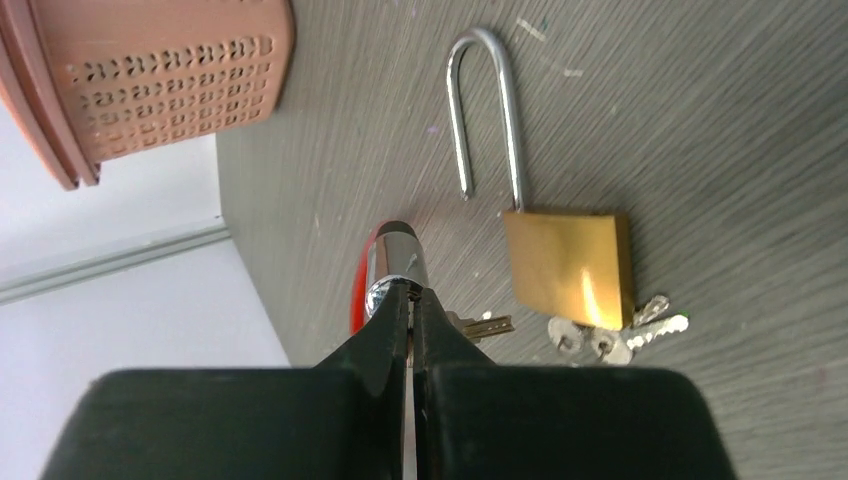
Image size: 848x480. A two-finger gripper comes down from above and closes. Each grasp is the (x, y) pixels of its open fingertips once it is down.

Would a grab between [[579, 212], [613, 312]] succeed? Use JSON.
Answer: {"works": false, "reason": "too_narrow"}

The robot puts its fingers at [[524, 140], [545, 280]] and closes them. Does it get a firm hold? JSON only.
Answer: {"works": false, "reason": "finger_hits_object"}

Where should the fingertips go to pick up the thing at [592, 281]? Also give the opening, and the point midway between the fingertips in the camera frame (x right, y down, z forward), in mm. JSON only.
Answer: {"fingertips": [[561, 180], [579, 328]], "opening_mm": 67, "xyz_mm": [65, 6, 185]}

